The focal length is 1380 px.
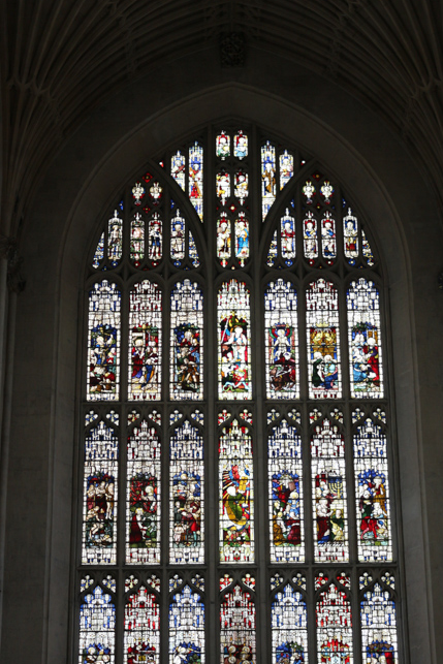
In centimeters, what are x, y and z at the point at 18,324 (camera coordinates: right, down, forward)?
(-310, -11, 2104)

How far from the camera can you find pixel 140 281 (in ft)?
72.8

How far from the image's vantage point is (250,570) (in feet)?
66.5

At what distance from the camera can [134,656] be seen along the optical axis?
19.8m

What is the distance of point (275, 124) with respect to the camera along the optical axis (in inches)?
904

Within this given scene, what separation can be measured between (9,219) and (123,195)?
281 centimetres

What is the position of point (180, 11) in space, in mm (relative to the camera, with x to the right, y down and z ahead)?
(-659, -5100, 22146)

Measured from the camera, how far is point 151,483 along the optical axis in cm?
2086

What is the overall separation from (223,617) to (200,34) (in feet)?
31.1

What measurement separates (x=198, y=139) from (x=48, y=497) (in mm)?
6787

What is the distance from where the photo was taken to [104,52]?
71.6 feet

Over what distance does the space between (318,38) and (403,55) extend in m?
1.66

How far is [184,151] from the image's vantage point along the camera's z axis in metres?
23.1

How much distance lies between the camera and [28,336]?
2099 centimetres

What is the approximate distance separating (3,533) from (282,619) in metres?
4.24

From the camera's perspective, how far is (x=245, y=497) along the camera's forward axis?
20.7 metres

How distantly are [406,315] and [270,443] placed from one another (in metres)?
2.89

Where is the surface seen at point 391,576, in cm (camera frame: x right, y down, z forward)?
(251, 361, 2021)
